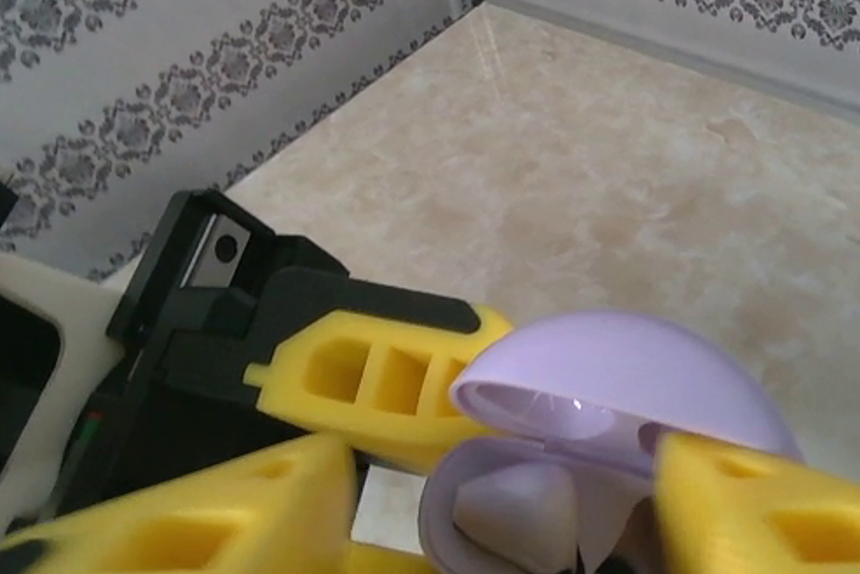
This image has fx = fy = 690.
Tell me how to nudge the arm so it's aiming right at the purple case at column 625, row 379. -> 15 millimetres to the right; 16 millimetres up
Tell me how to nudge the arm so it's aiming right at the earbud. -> 0 millimetres to the left; 2 millimetres down
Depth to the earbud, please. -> 90 millimetres
